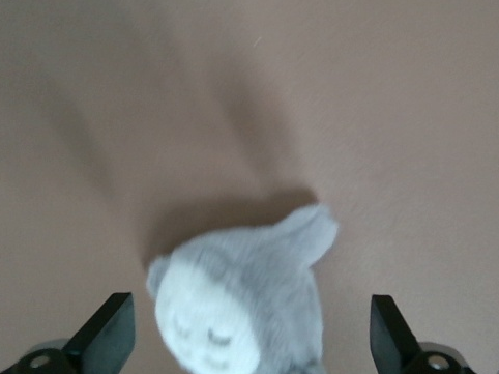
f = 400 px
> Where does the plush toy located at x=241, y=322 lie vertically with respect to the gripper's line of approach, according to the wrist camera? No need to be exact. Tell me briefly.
Estimate: 9 millimeters down.
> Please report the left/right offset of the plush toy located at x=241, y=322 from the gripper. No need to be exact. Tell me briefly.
Roughly 6 millimeters left.
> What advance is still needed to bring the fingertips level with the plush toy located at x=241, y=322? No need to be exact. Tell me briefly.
About 14 millimeters.
